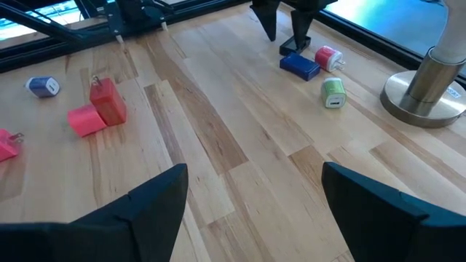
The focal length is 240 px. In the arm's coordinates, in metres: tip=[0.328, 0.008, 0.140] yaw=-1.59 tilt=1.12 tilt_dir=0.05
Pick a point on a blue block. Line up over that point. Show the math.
Blue block: at (295, 64)
Spot straight below the gripper: (272, 260)
Offset right in the picture ≈ 0.067 m
Offset up in the picture ≈ 0.295 m
Picture right, in the arm's axes = (cos(yaw), sin(yaw)) = (cos(-1.59), sin(-1.59)) = (-0.019, -1.000)
Picture up, in the arm's axes = (-sin(yaw), cos(yaw)) = (1.000, -0.019)
Move = offset right * picture right + offset up * picture up = 0.067 * (-0.019, -1.000) + 0.295 * (1.000, -0.019) = (0.294, -0.073) m
Target = tip + move = (0.328, 0.008) + (0.294, -0.073) = (0.622, -0.065) m
Length of the move = sqrt(0.294^2 + (-0.073)^2) = 0.303 m
Lined up to begin with (within 0.02 m)? 0.303 >= 0.02, so no
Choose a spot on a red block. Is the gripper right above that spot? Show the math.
Red block: at (107, 102)
Spot straight below the gripper: (272, 260)
Offset right in the picture ≈ -0.210 m
Offset up in the picture ≈ 0.192 m
Picture right, in the arm's axes = (cos(yaw), sin(yaw)) = (cos(-1.59), sin(-1.59)) = (-0.019, -1.000)
Picture up, in the arm's axes = (-sin(yaw), cos(yaw)) = (1.000, -0.019)
Move = offset right * picture right + offset up * picture up = -0.210 * (-0.019, -1.000) + 0.192 * (1.000, -0.019) = (0.196, 0.206) m
Target = tip + move = (0.328, 0.008) + (0.196, 0.206) = (0.524, 0.214) m
Length of the move = sqrt(0.196^2 + 0.206^2) = 0.284 m
Lined up (within 0.02 m)? 0.284 >= 0.02, so no
